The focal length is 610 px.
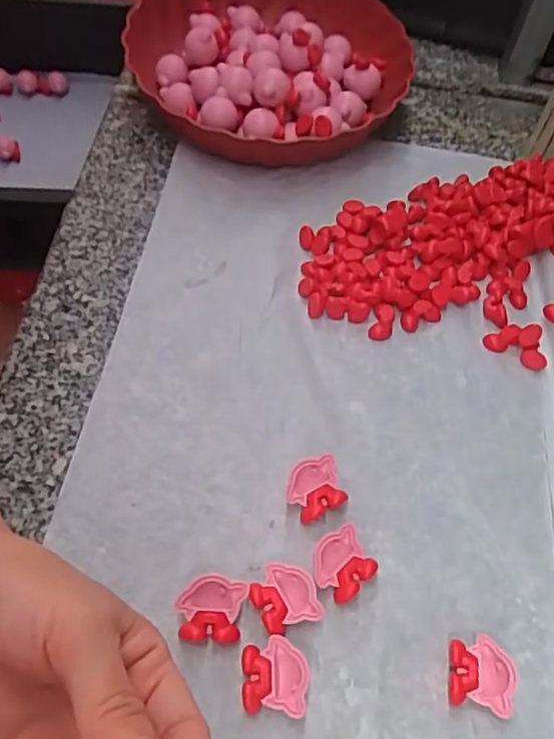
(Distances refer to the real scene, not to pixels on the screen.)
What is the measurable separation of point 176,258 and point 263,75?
15.9cm

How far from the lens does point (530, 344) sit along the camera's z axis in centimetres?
43.6

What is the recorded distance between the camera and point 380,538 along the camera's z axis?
36.0cm

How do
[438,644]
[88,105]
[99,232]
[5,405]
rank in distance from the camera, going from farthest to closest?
1. [88,105]
2. [99,232]
3. [5,405]
4. [438,644]

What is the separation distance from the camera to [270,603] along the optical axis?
32.2 centimetres

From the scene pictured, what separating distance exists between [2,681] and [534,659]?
271 mm

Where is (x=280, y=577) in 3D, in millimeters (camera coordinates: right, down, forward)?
(2, 114, 330)

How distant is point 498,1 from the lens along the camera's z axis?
28.94 inches

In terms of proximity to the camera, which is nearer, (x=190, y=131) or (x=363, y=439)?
(x=363, y=439)

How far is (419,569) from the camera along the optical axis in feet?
1.15

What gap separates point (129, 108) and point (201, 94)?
0.270ft

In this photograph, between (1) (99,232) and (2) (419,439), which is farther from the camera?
(1) (99,232)

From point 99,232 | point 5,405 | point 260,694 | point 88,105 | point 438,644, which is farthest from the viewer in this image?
point 88,105

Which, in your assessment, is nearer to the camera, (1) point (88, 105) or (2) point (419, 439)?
(2) point (419, 439)

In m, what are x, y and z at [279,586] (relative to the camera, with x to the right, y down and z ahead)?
(0.001, 0.118, 0.328)

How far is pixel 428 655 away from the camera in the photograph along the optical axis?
0.33 metres

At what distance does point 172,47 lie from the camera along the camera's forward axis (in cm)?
55.8

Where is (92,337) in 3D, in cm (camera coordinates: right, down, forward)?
(-12.6, -2.1, 42.2)

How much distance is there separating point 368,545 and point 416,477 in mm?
56

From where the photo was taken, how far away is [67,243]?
46.7 centimetres

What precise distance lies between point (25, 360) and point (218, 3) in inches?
15.68

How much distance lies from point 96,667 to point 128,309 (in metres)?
0.29

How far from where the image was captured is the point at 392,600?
0.34m
